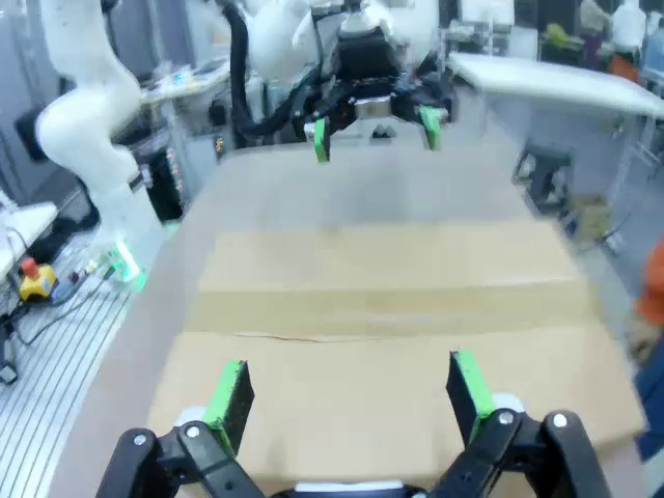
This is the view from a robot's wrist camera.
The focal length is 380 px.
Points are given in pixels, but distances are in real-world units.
The Euclidean distance from the point at <420, 381> to the point at <448, 256> measures 0.130 meters.
The point at <574, 90> is at a depth of 1.169 meters.
The point at <151, 208> is at a depth of 0.708 meters.
Between the point at <99, 58> and the point at <157, 426>, the nearer to the camera turns out to be the point at <157, 426>.
Looking through the camera, the point at <420, 381> is about 0.230 meters away.
From where the picture was taken, the point at <448, 256> is about 0.321 meters away.
The photo places the point at <178, 98> at a depth of 2.038 meters.
